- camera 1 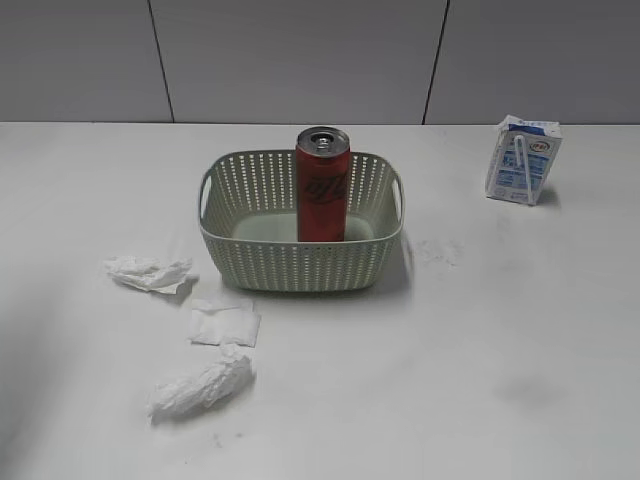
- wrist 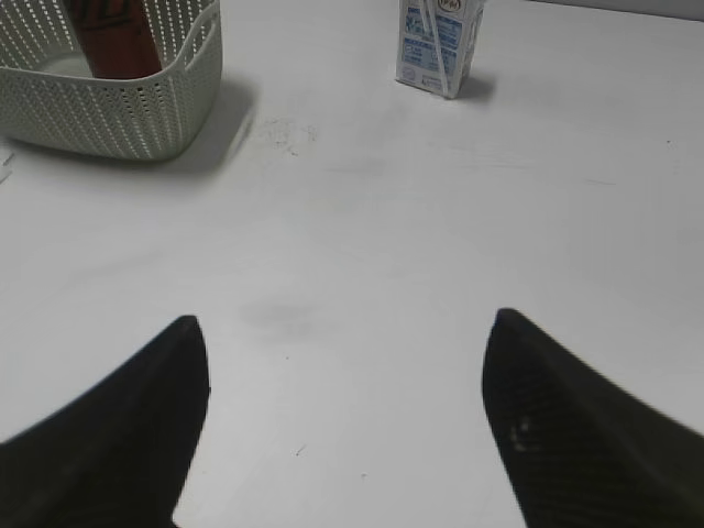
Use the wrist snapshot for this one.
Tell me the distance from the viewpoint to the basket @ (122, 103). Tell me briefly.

Maybe 37.5 cm.

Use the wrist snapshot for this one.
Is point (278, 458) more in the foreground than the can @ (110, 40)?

Yes

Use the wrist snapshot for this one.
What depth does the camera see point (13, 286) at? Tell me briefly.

37.3 cm, roughly.

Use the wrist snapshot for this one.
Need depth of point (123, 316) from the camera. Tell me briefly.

Somewhere near 35.9 cm.

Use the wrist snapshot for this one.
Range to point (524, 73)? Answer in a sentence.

I'd say 52.7 cm.

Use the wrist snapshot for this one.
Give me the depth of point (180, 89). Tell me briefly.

Around 38.0 cm.

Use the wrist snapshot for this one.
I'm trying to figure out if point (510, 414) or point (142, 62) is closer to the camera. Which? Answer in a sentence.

Point (510, 414) is closest.

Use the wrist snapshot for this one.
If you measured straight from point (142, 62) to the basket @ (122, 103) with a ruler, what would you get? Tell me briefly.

Looks like 4.5 cm.

